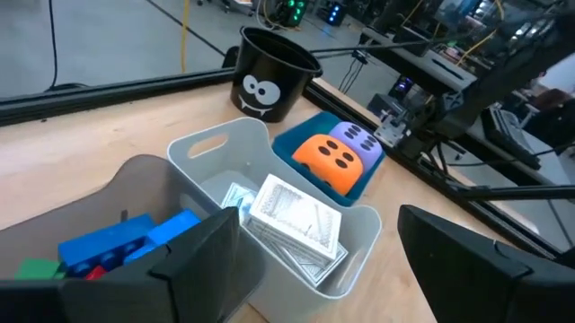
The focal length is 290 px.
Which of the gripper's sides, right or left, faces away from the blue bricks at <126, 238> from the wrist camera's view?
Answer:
Right
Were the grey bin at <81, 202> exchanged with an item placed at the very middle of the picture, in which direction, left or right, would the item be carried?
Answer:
Left
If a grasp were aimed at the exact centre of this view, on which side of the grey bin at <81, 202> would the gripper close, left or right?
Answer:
Right
